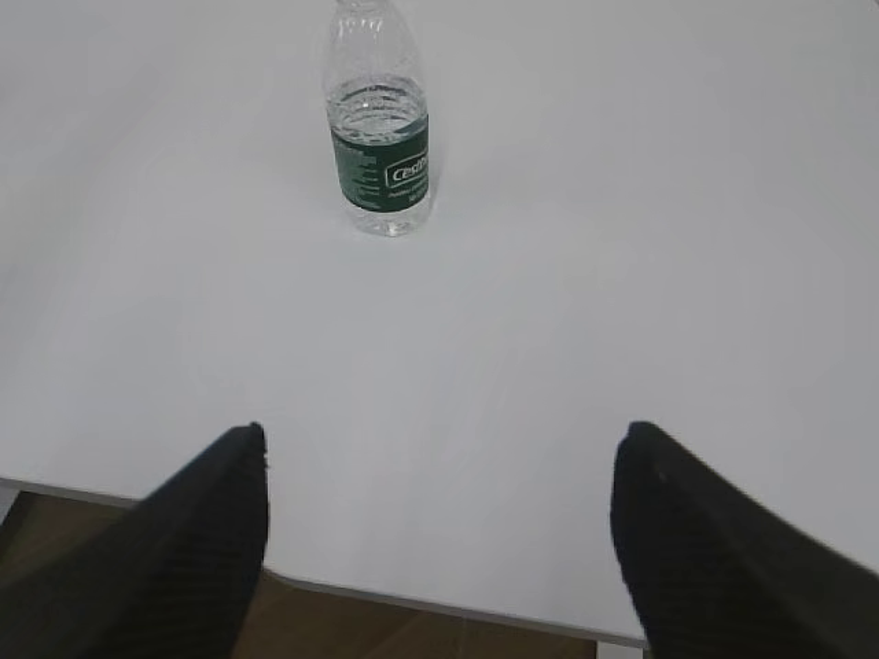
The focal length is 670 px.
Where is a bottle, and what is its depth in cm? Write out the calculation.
Location: (378, 124)
Edge pixels: (328, 123), (427, 110)
Size in pixels = √((427 - 328)² + (123 - 110)²) = 100 px
True size ≈ 5.9 cm
Depth = focal length × true size / size in pixels = 670 × 5.9 / 100 = 39.5 cm
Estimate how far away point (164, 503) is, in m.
0.09
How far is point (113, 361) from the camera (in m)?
0.40
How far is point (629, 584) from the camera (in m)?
0.11
